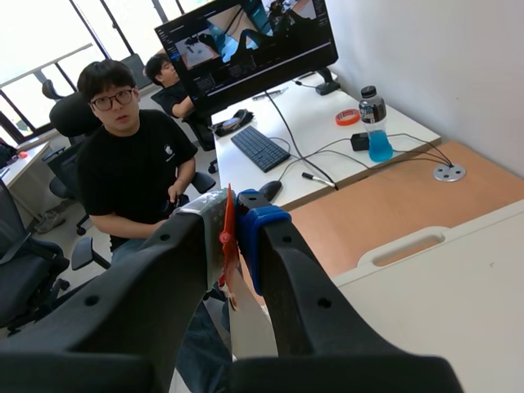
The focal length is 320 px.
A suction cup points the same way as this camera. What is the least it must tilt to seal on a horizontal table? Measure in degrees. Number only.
55
